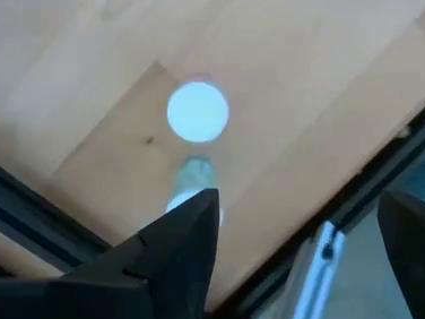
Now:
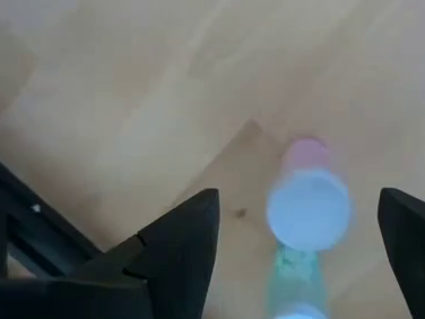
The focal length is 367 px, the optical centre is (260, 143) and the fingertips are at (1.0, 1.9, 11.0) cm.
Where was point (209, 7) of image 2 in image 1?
out of view
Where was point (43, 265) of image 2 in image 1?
out of view
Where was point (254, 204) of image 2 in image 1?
[160, 131]
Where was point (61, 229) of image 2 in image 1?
out of view
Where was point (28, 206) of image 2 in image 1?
out of view
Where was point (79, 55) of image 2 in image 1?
out of view
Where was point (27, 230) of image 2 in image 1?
out of view
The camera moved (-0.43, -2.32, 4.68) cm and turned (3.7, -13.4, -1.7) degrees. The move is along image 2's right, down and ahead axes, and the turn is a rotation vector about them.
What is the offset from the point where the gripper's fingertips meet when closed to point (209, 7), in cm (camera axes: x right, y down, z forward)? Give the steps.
In image 1: out of view, so can't triangulate
Estimated depth ≈ 16.3 cm
Right of the camera = (x - centre x) × depth / focal length = (209 - 260) × 16.3 / 367 = -2.3 cm
Down from the camera = (y - centre y) × depth / focal length = (7 - 143) × 16.3 / 367 = -6.0 cm
From the fingertips = (right, down, depth) - fingertips = (-2.3, -6.0, 16.3) - (1.0, 1.9, 11.0) = (-3.3, -7.9, 5.3) cm
Would closing now pinch that exact spot? no
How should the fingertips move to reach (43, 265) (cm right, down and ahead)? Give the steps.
In image 1: out of view, so can't triangulate
Estimated depth ≈ 17.8 cm
Right of the camera ≈ -10.7 cm
Down from the camera ≈ 6.0 cm
From the fingertips = (right, down, depth) - fingertips = (-10.7, 6.0, 17.8) - (1.0, 1.9, 11.0) = (-11.7, 4.1, 6.8) cm
Would closing now pinch that exact spot? no
